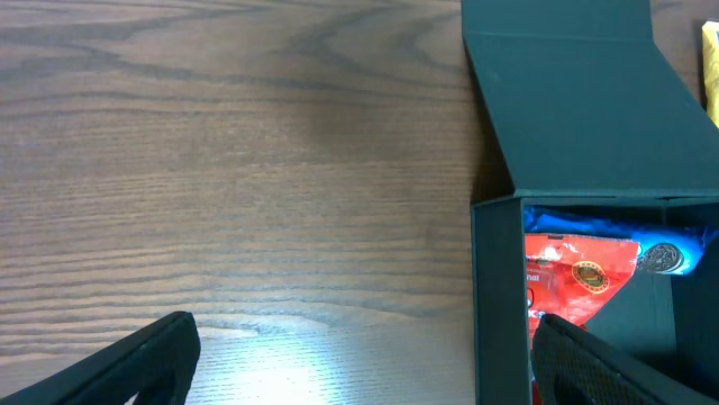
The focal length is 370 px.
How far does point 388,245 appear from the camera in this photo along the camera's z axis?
0.325 meters

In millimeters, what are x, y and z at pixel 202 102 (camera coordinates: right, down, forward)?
(-140, -88, 319)

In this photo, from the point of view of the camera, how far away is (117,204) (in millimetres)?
304

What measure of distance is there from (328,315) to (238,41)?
0.843ft

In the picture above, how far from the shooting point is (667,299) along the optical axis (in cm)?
34.9

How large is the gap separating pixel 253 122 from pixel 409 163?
145 millimetres

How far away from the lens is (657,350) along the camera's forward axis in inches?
13.52

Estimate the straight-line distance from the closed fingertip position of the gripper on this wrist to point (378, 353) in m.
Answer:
0.241

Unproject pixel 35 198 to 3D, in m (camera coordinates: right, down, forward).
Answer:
(-0.269, -0.004, 0.297)

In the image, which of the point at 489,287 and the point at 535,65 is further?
the point at 535,65

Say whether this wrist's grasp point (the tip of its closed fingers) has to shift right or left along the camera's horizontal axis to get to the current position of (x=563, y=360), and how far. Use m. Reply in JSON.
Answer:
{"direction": "right", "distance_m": 0.046}

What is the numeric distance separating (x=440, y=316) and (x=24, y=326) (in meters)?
0.341

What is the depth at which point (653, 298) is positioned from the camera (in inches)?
13.69

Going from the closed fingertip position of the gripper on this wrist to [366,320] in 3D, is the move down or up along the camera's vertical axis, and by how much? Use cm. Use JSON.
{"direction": "down", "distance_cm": 6.8}

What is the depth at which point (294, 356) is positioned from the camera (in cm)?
30.8

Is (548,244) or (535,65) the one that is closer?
(548,244)

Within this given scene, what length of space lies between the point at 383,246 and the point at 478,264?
3.33 inches

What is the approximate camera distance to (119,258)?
30.0cm

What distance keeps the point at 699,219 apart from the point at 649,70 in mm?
148

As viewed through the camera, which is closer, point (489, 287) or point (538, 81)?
point (489, 287)

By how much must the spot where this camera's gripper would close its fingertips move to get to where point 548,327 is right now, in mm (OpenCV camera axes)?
(46, -4, -8)

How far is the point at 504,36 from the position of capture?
1.166 feet

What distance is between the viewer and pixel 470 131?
0.344 meters

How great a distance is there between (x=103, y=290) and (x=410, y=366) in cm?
26.5

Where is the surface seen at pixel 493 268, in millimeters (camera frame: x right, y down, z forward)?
(106, 52, 293)
